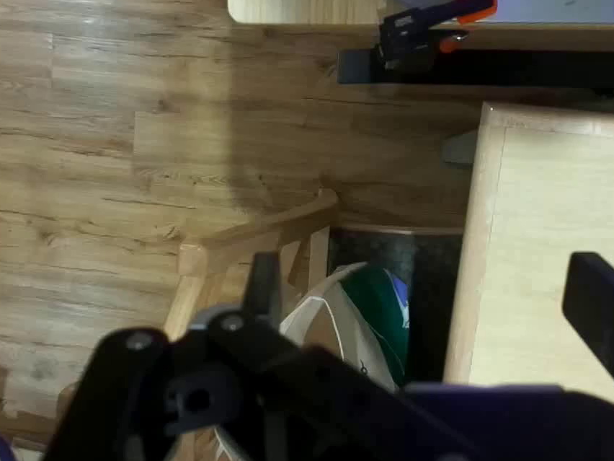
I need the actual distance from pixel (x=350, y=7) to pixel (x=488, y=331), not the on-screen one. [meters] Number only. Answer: 0.378
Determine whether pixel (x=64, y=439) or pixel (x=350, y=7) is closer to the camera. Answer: pixel (x=64, y=439)
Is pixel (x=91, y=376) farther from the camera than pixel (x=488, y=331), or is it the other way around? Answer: pixel (x=488, y=331)
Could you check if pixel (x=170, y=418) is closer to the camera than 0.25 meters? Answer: Yep.
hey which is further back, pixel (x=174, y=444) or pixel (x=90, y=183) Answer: pixel (x=90, y=183)
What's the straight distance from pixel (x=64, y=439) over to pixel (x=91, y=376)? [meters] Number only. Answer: 0.016
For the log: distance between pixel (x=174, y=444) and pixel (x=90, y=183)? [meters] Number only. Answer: 1.373
